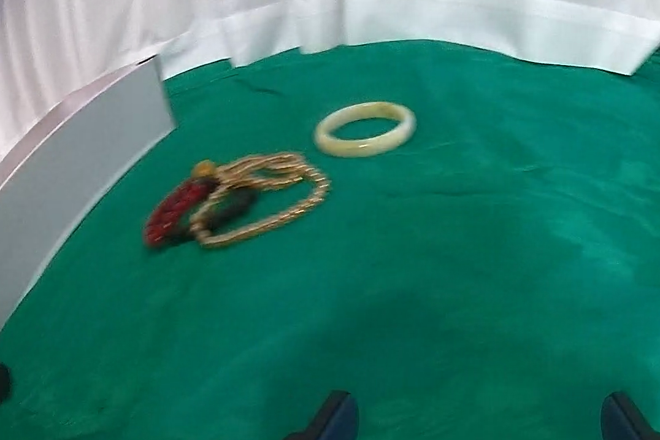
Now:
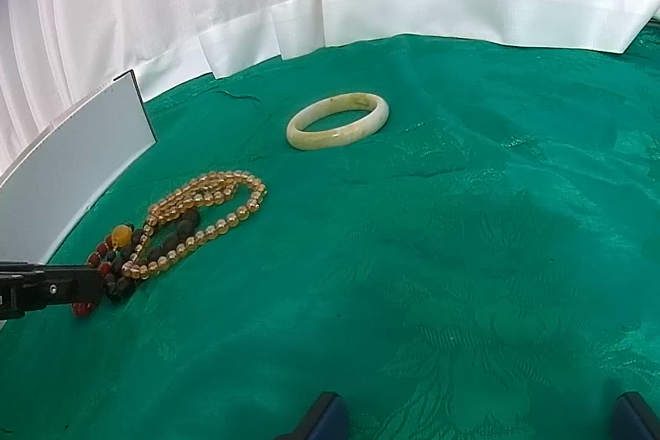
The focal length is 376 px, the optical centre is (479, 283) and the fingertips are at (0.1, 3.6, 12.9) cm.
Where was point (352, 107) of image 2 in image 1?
[378, 115]
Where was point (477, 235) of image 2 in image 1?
[498, 255]
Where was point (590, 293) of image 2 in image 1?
[588, 312]
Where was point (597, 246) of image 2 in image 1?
[596, 269]
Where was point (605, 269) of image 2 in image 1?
[602, 292]
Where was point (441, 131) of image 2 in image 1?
[466, 152]
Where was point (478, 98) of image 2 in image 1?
[497, 118]
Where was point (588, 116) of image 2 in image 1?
[596, 144]
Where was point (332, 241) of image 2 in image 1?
[371, 252]
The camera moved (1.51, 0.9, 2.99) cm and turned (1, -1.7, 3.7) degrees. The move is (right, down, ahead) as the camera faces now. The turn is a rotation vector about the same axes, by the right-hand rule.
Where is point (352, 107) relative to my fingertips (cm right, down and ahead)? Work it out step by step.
In image 1: (378, 115)
Lens distortion: too large to triangulate
Depth ≈ 26.7 cm
Right of the camera ≈ -10.3 cm
Down from the camera ≈ -14.2 cm
Offset = (right, down, depth) - fingertips = (-10.3, -14.2, 26.7) - (0.1, 3.6, 12.9) = (-10.4, -17.8, 13.8) cm
If I closed now, would that point be between the fingertips? no
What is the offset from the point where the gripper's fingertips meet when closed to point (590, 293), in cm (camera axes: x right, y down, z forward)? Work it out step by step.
In image 1: (588, 312)
Lens distortion: small
Corrected for the turn = (588, 312) rotated by (-1, 1.7, -3.7) degrees = (602, 311)
Disparity in y = 311 - 293 = 18 px
Pixels from centre = 311 - 283 = 28 px
Depth = (focal length · move down - pixels from centre · move ahead) / disparity = (376 · 0.9 - 28 · 2.99) / 18 = (338.4 - 83.72) / 18 = 254.68 / 18 = 14.1 cm
Right of the camera = (x - centre x) · depth / focal length = (590 - 479) · 14.1 / 376 = 4.2 cm
Down from the camera = (y - centre y) · depth / focal length = (293 - 283) · 14.1 / 376 = 0.4 cm
Offset = (right, down, depth) - fingertips = (4.2, 0.4, 14.1) - (0.1, 3.6, 12.9) = (4.1, -3.2, 1.2) cm
If I closed now, would that point be between the fingertips? no
